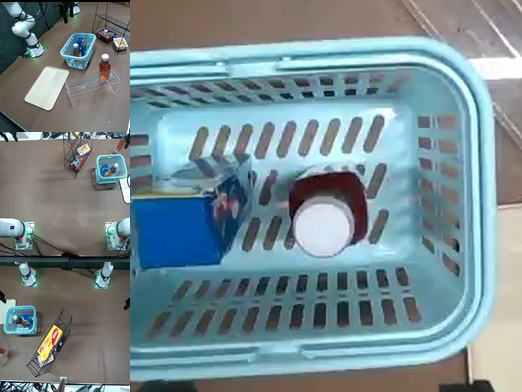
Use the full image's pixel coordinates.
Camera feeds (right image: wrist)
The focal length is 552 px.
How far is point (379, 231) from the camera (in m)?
0.567
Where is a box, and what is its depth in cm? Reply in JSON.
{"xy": [181, 232], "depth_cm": 37.5}
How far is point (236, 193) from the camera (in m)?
0.471
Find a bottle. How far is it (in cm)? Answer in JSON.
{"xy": [326, 226], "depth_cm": 36.0}
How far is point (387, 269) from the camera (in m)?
0.551
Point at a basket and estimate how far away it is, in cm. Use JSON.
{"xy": [266, 357], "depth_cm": 40.8}
